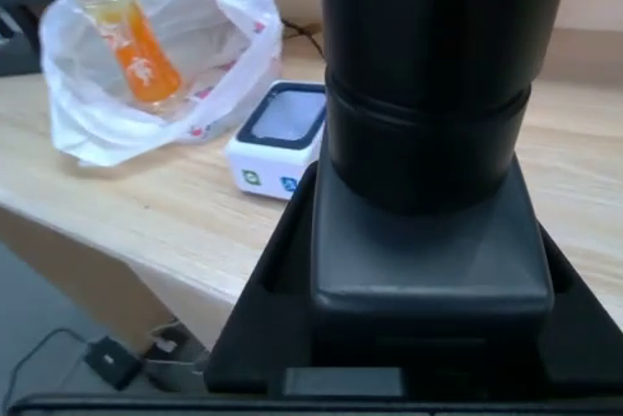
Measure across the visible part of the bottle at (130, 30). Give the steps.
Real span ≈ 5.8 cm
Edge pixels: (108, 44), (147, 20)
Span in pixels = √((147 - 108)² + (44 - 20)²) = 46 px
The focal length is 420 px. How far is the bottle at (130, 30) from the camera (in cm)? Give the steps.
Depth = focal length · real span / span in pixels = 420 · 5.8 / 46 = 53.0 cm
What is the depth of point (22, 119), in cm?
70.3
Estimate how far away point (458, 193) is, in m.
0.08
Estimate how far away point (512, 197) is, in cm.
8.2
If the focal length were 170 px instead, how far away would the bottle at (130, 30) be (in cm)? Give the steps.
Depth = focal length · real span / span in pixels = 170 · 5.8 / 46 = 21.4 cm
